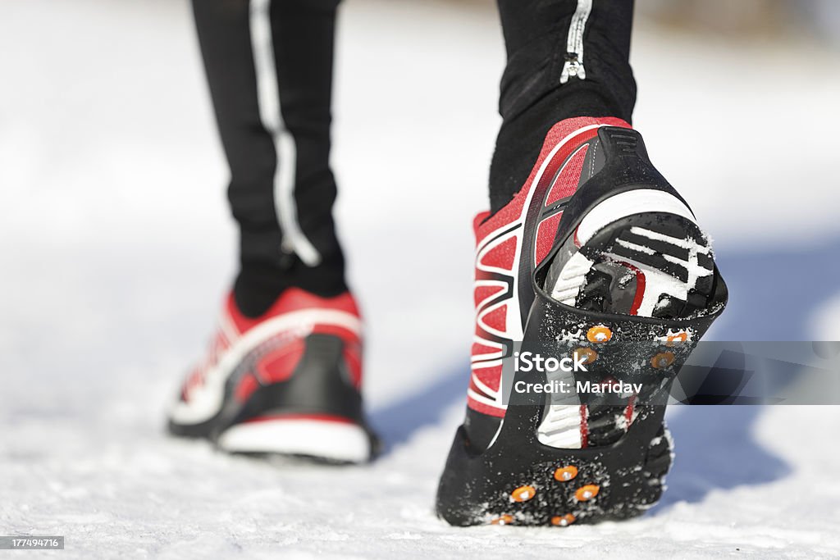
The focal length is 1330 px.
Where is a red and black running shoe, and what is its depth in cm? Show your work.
Location: (595, 306)
Edge pixels: (537, 524), (625, 125)
Apparent size = sqrt((625 - 537)**2 + (524 - 125)**2) = 409 px
Real size ~ 25.0 cm
Distance = focal length * real size / apparent size = 1330 * 25.0 / 409 = 81.3 cm
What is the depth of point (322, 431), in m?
1.112
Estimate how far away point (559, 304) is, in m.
0.763
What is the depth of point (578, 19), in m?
0.848
